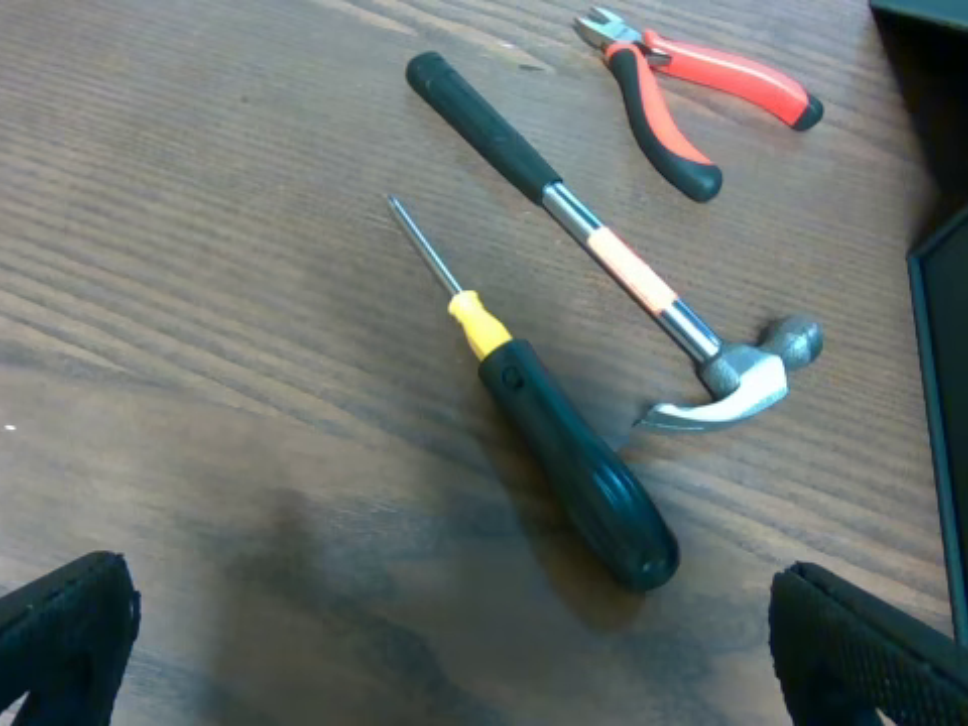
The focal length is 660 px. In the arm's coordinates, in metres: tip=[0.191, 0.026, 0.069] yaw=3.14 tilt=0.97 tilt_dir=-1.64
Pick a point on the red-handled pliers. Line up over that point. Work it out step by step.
Red-handled pliers: pixel (638, 51)
Going straight down, the gripper lands at: (420, 650)
Gap right in the picture ≈ 0.083 m
Gap up in the picture ≈ 0.227 m
Picture right, in the arm's axes = (cos(yaw), sin(yaw)) = (cos(3.14), sin(3.14)) = (-1.000, 0.002)
Picture up, in the arm's axes = (-sin(yaw), cos(yaw)) = (-0.002, -1.000)
Move = gap right * picture right + gap up * picture up = 0.083 * (-1.000, 0.002) + 0.227 * (-0.002, -1.000) = (-0.083, -0.227) m
New position = tip + move = (0.191, 0.026) + (-0.083, -0.227) = (0.108, -0.201) m
Distance to move = sqrt((-0.083)^2 + (-0.227)^2) = 0.242 m
Already lined up (within 0.02 m)? 0.242 >= 0.02, so no
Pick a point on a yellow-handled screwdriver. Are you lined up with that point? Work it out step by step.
Yellow-handled screwdriver: pixel (606, 503)
Going straight down, the gripper lands at: (420, 650)
Gap right in the picture ≈ 0.046 m
Gap up in the picture ≈ 0.034 m
Picture right, in the arm's axes = (cos(yaw), sin(yaw)) = (cos(3.14), sin(3.14)) = (-1.000, 0.002)
Picture up, in the arm's axes = (-sin(yaw), cos(yaw)) = (-0.002, -1.000)
Move = gap right * picture right + gap up * picture up = 0.046 * (-1.000, 0.002) + 0.034 * (-0.002, -1.000) = (-0.046, -0.034) m
New position = tip + move = (0.191, 0.026) + (-0.046, -0.034) = (0.145, -0.008) m
Distance to move = sqrt((-0.046)^2 + (-0.034)^2) = 0.057 m
Lined up (within 0.02 m)? 0.057 >= 0.02, so no
